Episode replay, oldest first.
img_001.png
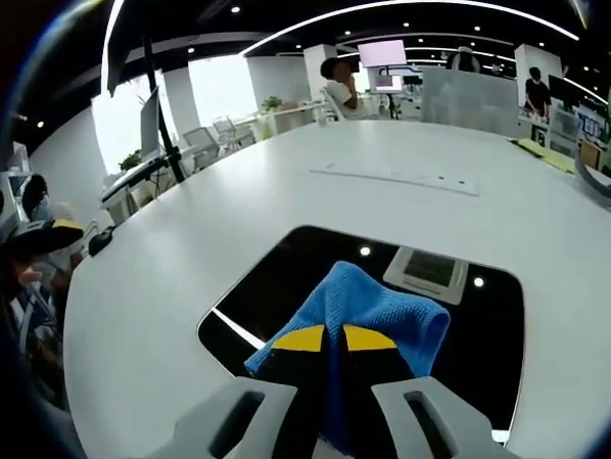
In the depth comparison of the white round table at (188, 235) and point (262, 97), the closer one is the white round table at (188, 235).
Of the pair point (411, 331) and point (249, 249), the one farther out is point (249, 249).
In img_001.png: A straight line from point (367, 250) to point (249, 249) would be 4.8 in long.
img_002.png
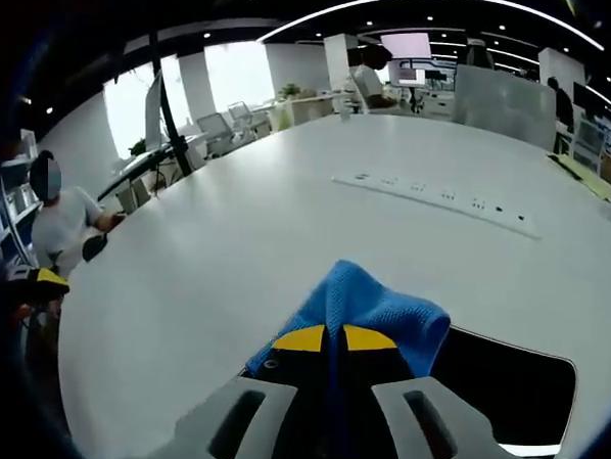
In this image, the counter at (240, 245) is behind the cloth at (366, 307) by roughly 4.3 in.
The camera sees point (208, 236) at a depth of 9.8 in.
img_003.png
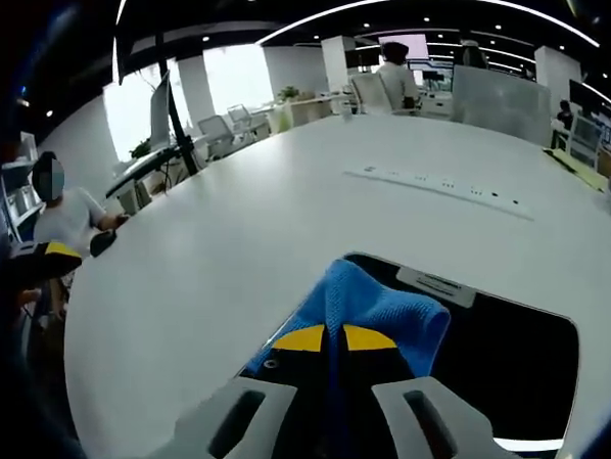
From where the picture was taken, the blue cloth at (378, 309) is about 4.2 in away.
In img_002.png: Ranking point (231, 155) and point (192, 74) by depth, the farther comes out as point (192, 74).
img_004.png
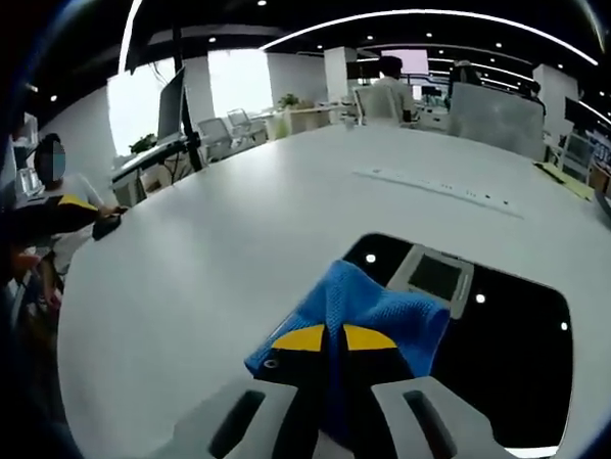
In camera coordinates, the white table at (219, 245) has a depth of 9.0 in.
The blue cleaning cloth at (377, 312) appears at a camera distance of 4.1 in.
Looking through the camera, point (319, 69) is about 211.1 in away.
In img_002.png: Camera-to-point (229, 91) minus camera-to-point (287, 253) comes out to 157.5 in.
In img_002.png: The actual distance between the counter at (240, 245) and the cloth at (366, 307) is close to 6.0 in.
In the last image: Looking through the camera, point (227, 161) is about 23.1 in away.
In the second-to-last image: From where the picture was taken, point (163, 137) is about 20.7 in away.
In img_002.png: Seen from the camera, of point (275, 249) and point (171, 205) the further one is point (171, 205).
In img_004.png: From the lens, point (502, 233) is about 6.9 in away.
